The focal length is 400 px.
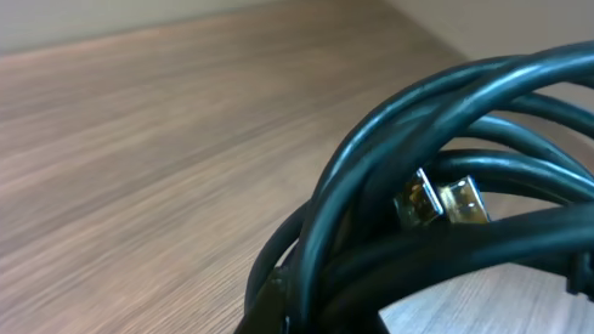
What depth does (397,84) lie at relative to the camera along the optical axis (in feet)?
2.117

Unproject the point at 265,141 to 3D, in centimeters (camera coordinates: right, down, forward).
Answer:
(-3.7, -3.1, 47.0)

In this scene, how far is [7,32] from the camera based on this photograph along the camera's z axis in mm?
427

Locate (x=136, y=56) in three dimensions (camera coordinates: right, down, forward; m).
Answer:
(-0.201, -0.139, 0.497)

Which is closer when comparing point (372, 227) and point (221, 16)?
point (372, 227)

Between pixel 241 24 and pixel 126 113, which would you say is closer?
pixel 126 113

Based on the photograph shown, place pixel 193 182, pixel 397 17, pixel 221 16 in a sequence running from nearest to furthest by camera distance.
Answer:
pixel 193 182
pixel 221 16
pixel 397 17

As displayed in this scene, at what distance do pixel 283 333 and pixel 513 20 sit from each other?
83.3 centimetres

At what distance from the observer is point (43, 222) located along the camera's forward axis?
13.18 inches

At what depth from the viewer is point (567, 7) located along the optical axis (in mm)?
657

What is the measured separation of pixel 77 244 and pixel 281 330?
316 millimetres

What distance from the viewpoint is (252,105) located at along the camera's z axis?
1.654 ft

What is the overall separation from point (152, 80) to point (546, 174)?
0.464 m

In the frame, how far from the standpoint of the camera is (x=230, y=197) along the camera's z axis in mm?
405

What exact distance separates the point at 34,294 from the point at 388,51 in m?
0.624

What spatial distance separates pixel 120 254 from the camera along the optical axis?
0.337m

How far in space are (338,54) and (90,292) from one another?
49.6 cm

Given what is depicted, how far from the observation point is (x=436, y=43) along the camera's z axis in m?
0.797

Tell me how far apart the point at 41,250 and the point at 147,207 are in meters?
0.086

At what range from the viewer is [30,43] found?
0.453 m

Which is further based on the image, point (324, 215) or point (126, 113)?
point (126, 113)

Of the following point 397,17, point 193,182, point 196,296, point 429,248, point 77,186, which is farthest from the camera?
point 397,17

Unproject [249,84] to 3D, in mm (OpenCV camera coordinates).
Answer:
(-63, -111, 530)
